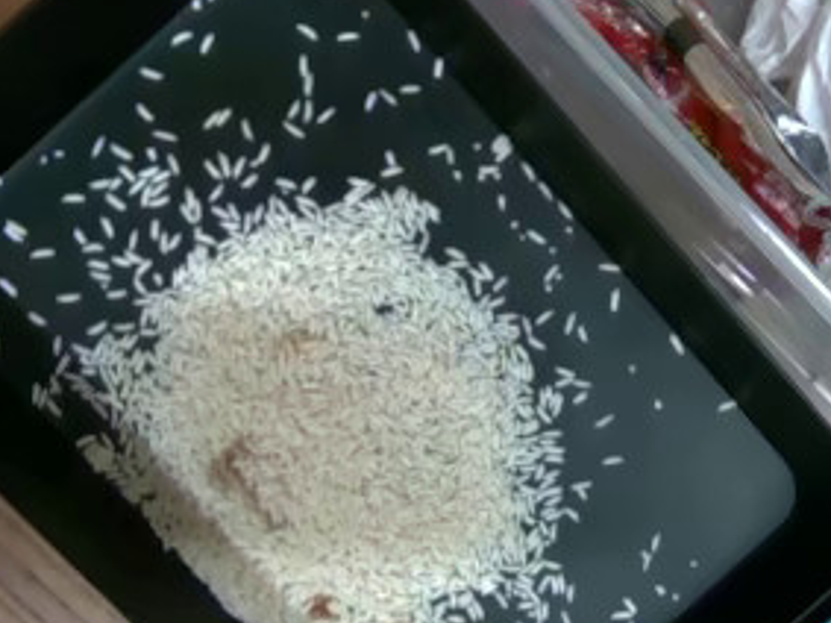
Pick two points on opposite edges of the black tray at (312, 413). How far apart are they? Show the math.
True span: about 20.0 cm
Edge pixels: (109, 595), (598, 159)
Span in the image = sqrt((598 - 109)^2 + (595 - 159)^2) = 655 px
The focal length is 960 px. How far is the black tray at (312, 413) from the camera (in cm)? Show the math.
Distance from the camera = focal length * true span / span in the image = 960 * 20.0 / 655 = 29.3 cm
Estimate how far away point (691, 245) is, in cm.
29.5
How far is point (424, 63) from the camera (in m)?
0.295
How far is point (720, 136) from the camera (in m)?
0.265
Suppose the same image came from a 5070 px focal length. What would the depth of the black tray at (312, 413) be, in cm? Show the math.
Distance from the camera = focal length * true span / span in the image = 5070 * 20.0 / 655 = 154.8 cm
